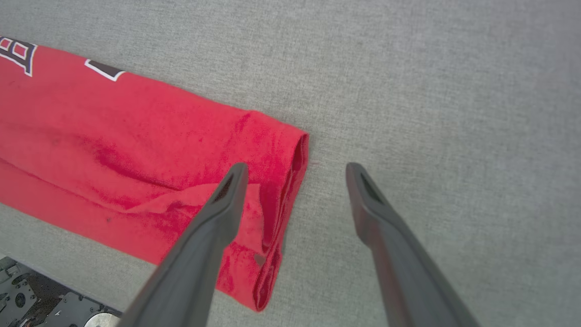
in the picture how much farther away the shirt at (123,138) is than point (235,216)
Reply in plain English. With point (235,216) set to zero depth, the shirt at (123,138) sits at 8.9 cm.
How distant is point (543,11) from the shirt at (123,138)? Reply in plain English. Going straight from the shirt at (123,138) to point (543,11) covers 30.8 cm.
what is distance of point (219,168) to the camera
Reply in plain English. Point (219,168) has a depth from the camera of 16.1 cm.
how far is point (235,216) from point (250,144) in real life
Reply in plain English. The distance from point (250,144) to point (235,216) is 7.5 cm.
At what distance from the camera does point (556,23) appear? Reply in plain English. In camera coordinates, point (556,23) has a depth of 15.3 cm.
